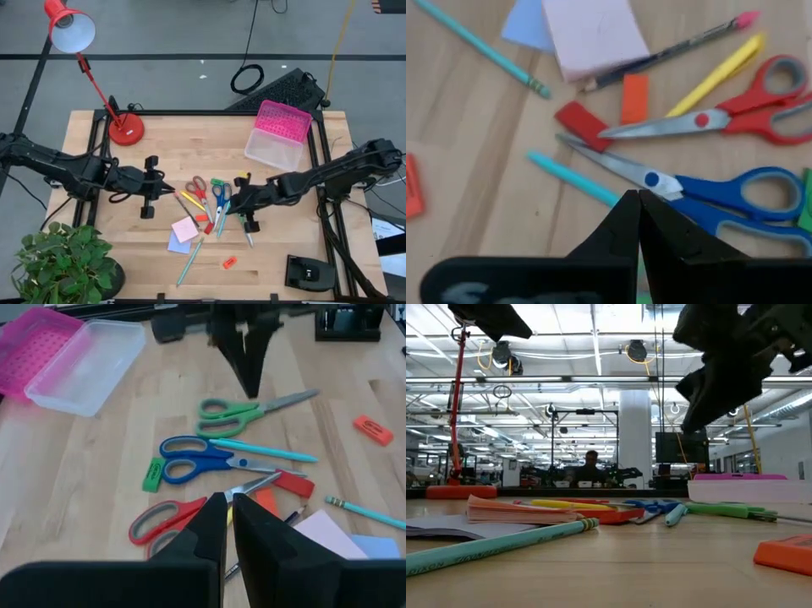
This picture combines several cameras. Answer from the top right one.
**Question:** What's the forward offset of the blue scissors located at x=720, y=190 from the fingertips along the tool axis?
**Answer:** The blue scissors located at x=720, y=190: 2.9 in.

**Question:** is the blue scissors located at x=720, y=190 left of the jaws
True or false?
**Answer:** false

